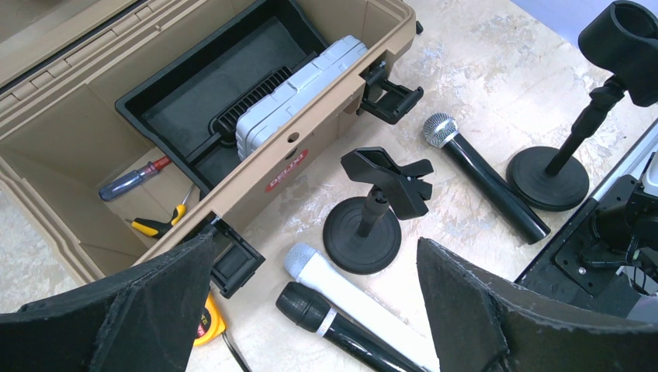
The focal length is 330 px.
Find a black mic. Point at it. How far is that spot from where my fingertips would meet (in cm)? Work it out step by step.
Where the fingertips would meet: pixel (316, 243), depth ≈ 14.8 cm
Black mic: pixel (444, 137), depth ≈ 49.0 cm
Forward = object depth - fingertip depth = 49.0 - 14.8 = 34.2 cm
Right of the fingertips ≈ 17.0 cm
Down from the fingertips ≈ -10.0 cm
Total distance = √(forward² + right² + down²) = √(34.2² + 17.0² + (-10.0)²) = 39.5 cm
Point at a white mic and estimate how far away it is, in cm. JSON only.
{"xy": [307, 266], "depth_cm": 41.3}
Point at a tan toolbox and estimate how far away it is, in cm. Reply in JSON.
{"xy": [71, 143], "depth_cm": 39.2}
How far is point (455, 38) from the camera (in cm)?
60.7
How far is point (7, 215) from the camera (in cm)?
46.9
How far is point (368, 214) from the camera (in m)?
0.358
